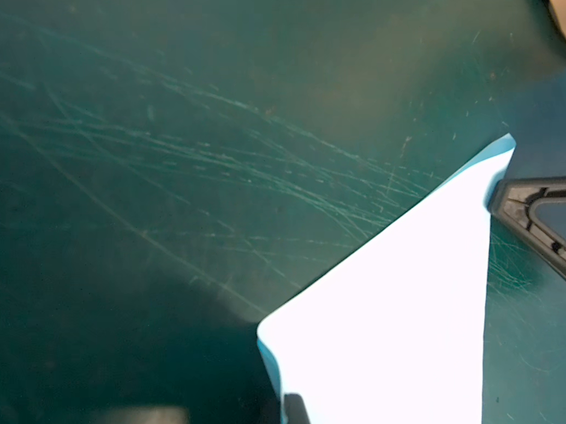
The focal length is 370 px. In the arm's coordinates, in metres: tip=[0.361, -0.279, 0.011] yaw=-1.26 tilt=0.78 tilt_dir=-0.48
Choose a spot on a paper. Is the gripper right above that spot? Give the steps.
Paper: at (371, 344)
Going straight down, the gripper lands at: (283, 390)
Error right in the picture: about 0.032 m
Error up in the picture: about 0.004 m
Picture right, in the arm's axes = (cos(yaw), sin(yaw)) = (cos(-1.26), sin(-1.26)) = (0.306, -0.952)
Picture up, in the arm's axes = (-sin(yaw), cos(yaw)) = (0.952, 0.306)
Move = error right * picture right + error up * picture up = 0.032 * (0.306, -0.952) + 0.004 * (0.952, 0.306) = (0.014, -0.029) m
New position = tip + move = (0.361, -0.279) + (0.014, -0.029) = (0.375, -0.308) m
Length of the move = sqrt(0.014^2 + (-0.029)^2) = 0.032 m
Lined up (within 0.02 m)? 0.032 >= 0.02, so no
